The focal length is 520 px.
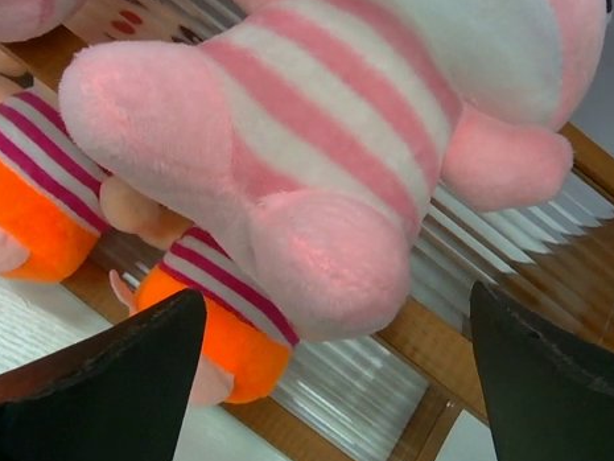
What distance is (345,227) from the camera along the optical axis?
12.1 cm

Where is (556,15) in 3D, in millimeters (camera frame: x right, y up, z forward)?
(65, 56, 130)

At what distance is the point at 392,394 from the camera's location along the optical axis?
328 mm

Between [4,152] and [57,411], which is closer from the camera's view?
[57,411]

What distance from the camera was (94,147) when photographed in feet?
0.385

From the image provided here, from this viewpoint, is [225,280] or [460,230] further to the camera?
[460,230]

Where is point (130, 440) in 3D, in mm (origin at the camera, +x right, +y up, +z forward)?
(-34, -41, 104)

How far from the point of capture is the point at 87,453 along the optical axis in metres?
0.089

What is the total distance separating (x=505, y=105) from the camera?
0.146 metres

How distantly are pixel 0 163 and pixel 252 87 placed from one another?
157 mm

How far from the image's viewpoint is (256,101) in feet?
0.420

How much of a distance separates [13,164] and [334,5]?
166 mm

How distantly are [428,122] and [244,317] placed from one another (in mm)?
130

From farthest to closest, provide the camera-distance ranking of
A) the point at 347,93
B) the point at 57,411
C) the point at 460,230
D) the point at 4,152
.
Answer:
the point at 460,230, the point at 4,152, the point at 347,93, the point at 57,411

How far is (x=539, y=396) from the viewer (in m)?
0.092

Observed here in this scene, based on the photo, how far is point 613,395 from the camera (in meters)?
0.067

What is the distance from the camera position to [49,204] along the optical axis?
240 millimetres

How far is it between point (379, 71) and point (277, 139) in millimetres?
34

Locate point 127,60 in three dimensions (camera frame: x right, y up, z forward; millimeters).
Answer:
(-39, 37, 117)

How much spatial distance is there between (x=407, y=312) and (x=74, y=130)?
0.391ft

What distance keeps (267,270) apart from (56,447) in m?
0.058

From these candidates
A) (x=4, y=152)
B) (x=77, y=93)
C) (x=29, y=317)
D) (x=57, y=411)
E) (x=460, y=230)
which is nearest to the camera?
(x=57, y=411)

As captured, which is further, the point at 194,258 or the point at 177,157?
the point at 194,258
